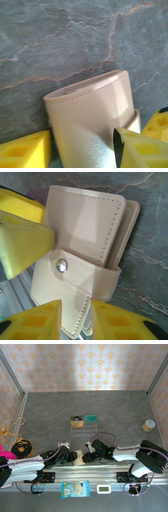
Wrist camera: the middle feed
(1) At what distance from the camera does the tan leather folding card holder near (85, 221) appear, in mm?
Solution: 88 millimeters
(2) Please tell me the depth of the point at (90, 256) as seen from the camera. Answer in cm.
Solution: 8.7 centimeters
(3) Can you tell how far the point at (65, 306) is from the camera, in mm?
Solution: 104 millimeters
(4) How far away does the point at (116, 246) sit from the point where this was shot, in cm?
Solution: 8.5 centimeters
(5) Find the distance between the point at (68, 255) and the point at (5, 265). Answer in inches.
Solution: 1.5 inches
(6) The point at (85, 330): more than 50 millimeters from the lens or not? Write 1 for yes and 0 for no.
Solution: 1
